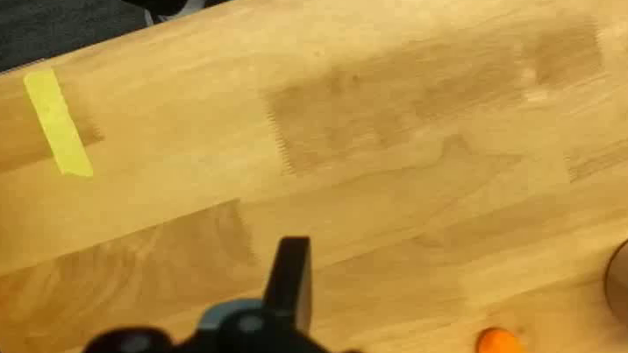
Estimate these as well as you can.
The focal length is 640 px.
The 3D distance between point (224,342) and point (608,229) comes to 490mm.
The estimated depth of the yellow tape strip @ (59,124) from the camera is 528mm.
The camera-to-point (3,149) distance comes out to 532mm.
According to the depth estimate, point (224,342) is 111mm from the camera.
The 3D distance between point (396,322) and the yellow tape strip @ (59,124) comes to 317mm.
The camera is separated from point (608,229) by 524mm.
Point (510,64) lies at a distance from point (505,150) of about 69mm.
